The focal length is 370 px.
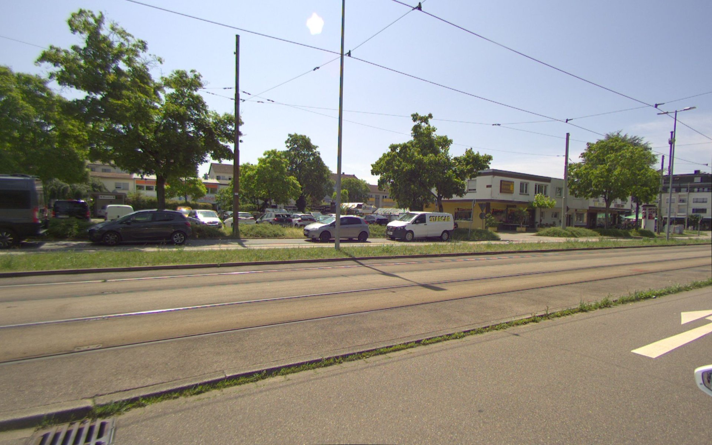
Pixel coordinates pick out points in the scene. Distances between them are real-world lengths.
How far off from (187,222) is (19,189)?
585 cm

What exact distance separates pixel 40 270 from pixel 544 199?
152ft

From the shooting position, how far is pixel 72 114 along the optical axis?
609 inches

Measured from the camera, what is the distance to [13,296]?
5870 mm

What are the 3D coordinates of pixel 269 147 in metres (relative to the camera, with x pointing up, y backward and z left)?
(9.52, -46.68, 11.45)

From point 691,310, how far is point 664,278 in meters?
4.03

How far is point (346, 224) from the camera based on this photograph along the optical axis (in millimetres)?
21282

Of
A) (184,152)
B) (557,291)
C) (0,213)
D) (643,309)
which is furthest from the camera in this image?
(184,152)

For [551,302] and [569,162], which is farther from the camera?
[569,162]

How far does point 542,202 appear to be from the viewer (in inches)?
1698

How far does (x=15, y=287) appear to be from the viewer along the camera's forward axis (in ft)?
21.4

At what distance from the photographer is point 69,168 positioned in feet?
111

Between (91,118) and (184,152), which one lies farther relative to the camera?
(184,152)

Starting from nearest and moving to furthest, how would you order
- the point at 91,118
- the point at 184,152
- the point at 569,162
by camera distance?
the point at 91,118 < the point at 184,152 < the point at 569,162

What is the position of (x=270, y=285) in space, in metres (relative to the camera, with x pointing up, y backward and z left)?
(-1.16, -7.30, 1.77)

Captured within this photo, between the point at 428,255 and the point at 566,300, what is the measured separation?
6.67 m

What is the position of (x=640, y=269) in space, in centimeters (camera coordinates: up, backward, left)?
(-133, -1142, -883)

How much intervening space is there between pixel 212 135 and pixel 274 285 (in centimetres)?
1510

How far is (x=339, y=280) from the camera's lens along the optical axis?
8.08 metres

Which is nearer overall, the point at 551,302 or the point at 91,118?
the point at 551,302

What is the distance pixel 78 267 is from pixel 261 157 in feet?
131

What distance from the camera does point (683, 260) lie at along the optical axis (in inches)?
571

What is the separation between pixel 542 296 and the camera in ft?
23.2
